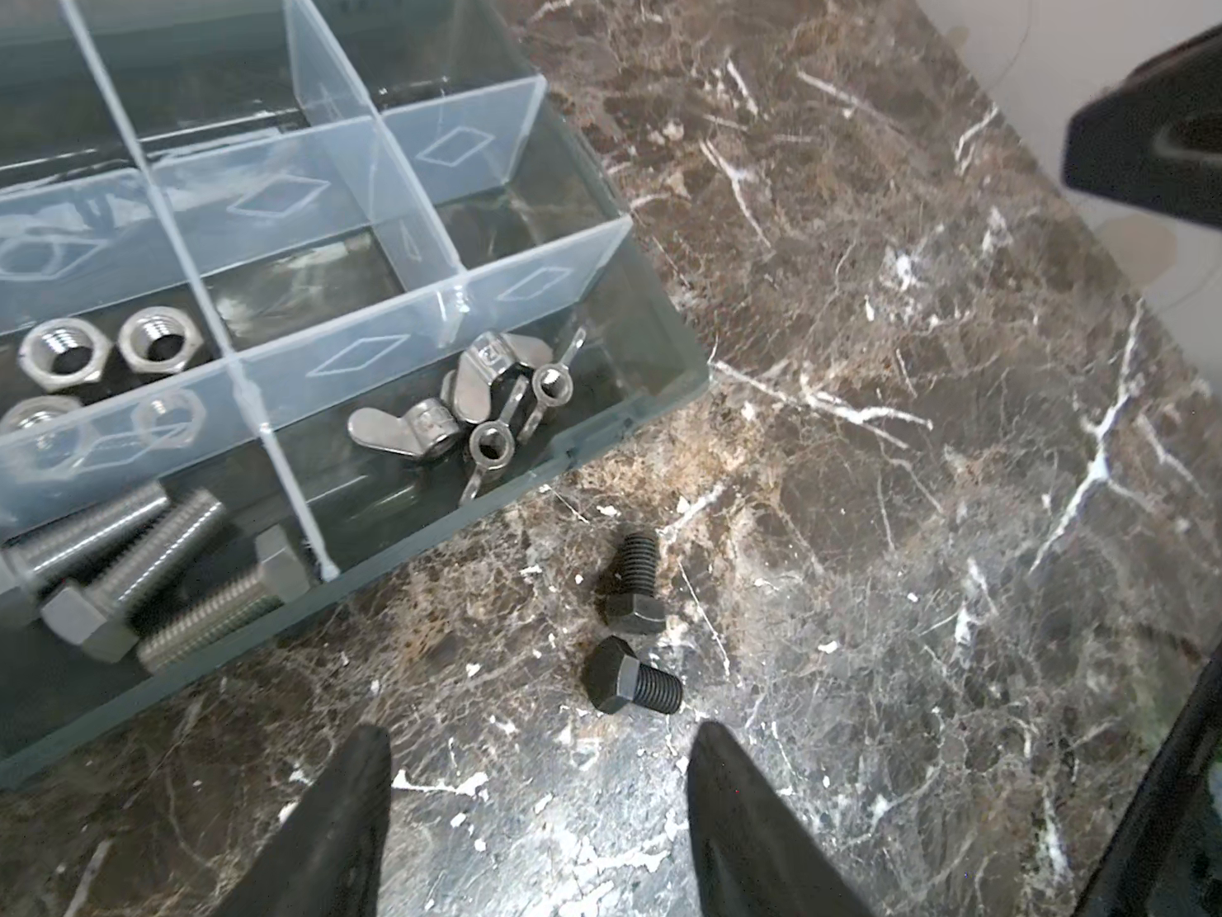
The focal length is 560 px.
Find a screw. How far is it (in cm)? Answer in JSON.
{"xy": [622, 681], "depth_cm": 19.2}
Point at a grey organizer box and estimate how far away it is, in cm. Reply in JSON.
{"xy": [419, 217], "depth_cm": 19.1}
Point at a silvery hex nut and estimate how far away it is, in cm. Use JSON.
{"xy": [67, 351], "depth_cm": 18.8}
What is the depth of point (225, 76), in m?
0.218
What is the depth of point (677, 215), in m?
0.298
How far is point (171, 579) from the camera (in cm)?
17.0
